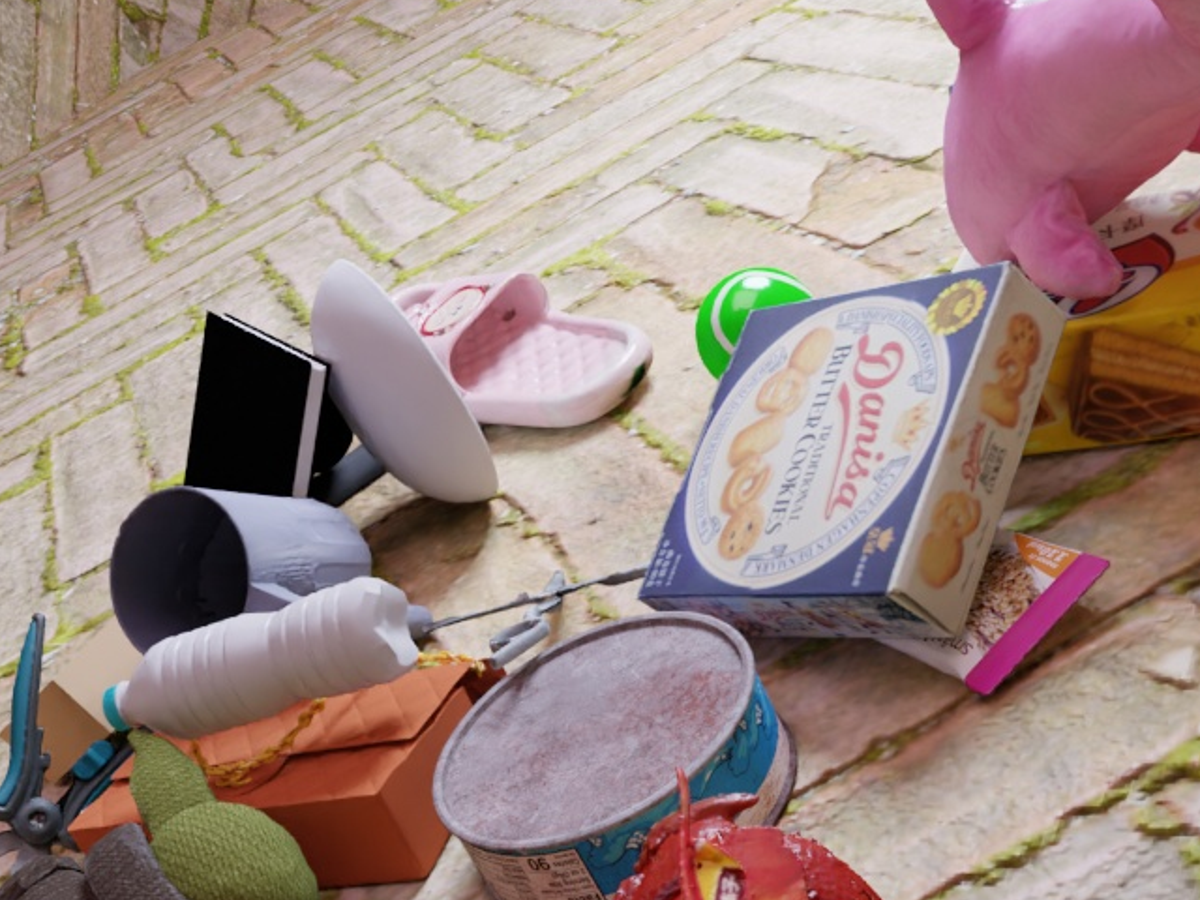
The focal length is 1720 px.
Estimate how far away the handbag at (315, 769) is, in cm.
74.7
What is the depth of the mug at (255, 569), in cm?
82.2
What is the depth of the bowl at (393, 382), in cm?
91.6
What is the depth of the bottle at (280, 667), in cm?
70.8
